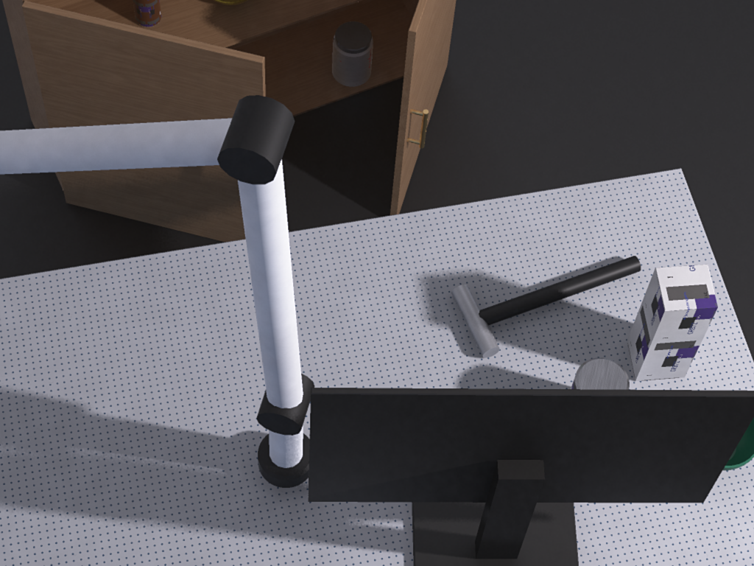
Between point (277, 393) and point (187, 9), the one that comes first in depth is point (277, 393).
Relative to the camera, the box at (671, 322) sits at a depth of 213 centimetres.
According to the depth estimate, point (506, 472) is 189 centimetres from the camera.
